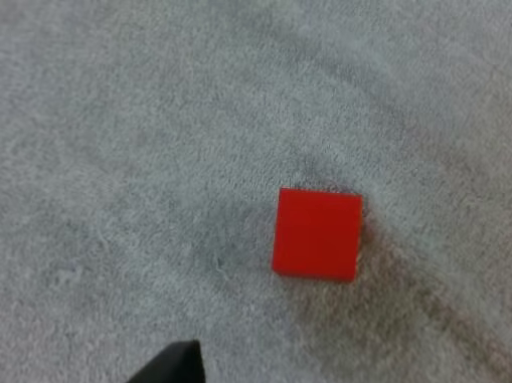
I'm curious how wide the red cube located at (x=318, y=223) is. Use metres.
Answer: 0.039 m
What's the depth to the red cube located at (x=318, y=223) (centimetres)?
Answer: 28.6 cm
